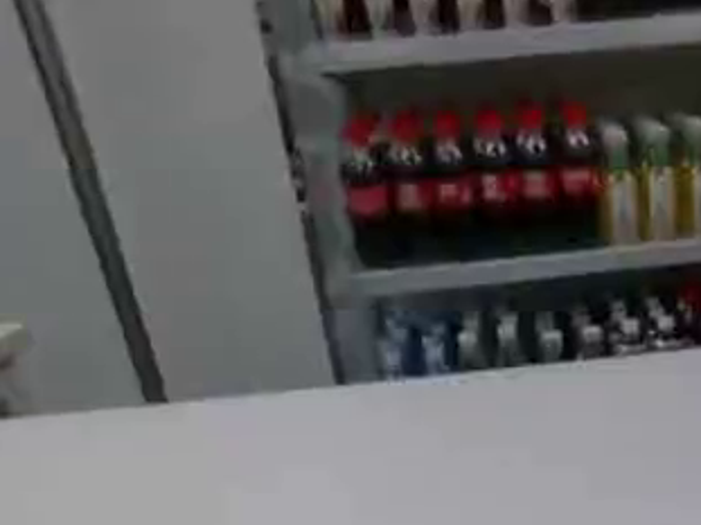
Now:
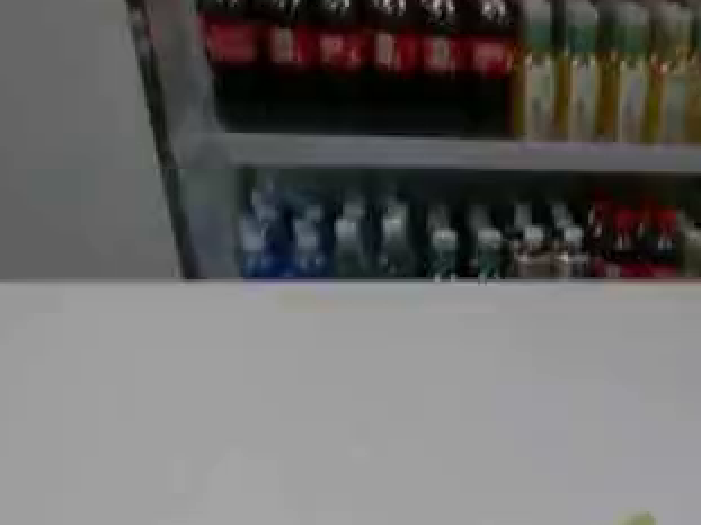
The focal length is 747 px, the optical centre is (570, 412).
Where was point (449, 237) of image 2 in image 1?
[555, 337]
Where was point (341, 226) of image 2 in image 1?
[462, 338]
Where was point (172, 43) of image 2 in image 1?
[324, 204]
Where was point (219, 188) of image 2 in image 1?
[359, 318]
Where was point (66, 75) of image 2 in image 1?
[233, 243]
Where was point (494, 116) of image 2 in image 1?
[586, 229]
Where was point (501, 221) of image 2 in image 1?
[600, 318]
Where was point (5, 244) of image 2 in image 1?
[189, 378]
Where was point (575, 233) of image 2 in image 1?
[668, 320]
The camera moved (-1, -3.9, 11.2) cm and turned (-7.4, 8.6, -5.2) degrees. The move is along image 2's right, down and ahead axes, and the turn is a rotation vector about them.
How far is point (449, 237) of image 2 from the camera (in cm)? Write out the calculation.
Same point in image 1: (555, 337)
Lens distortion: small
Corrected for the turn = (555, 337) rotated by (7.4, -8.6, 5.2) degrees = (452, 230)
Disparity in y = 230 - 237 = -7 px, too small to triangulate
Depth ≈ 121.4 cm
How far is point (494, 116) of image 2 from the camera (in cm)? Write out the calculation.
Same point in image 1: (586, 229)
Lens distortion: small
Corrected for the turn = (586, 229) rotated by (7.4, -8.6, 5.2) degrees = (494, 118)
Disparity in y = 118 - 116 = 2 px, too small to triangulate
Depth ≈ 115.5 cm
